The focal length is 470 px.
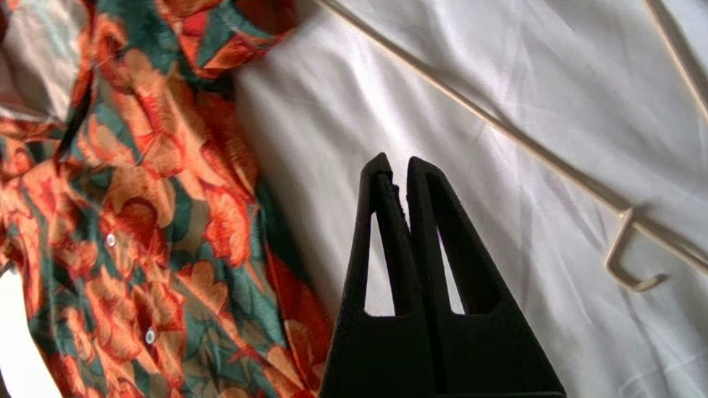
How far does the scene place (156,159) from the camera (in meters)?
0.41

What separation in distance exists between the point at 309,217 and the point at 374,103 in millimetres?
94

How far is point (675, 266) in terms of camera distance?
19.9 centimetres

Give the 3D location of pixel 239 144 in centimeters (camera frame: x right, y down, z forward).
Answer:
(-8.1, -3.9, 33.4)

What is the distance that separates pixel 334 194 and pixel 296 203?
3.4 centimetres

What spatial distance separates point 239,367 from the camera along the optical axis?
1.316 ft

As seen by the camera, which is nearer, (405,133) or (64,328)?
(405,133)

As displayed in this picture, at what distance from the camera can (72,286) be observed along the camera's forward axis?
551mm

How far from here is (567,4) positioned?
205 millimetres

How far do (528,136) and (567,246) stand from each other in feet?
0.19

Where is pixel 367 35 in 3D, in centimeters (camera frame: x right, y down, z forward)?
(0.8, -9.6, 27.1)

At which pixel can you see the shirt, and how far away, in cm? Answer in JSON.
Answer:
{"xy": [143, 216], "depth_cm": 42.4}

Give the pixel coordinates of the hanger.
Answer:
[636, 216]

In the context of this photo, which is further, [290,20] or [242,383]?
[242,383]

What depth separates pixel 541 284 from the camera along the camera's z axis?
23.8 centimetres

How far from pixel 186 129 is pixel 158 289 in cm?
19.6

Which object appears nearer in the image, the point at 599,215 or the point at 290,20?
the point at 599,215

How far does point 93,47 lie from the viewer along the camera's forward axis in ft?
1.28

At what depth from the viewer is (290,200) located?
1.089 feet
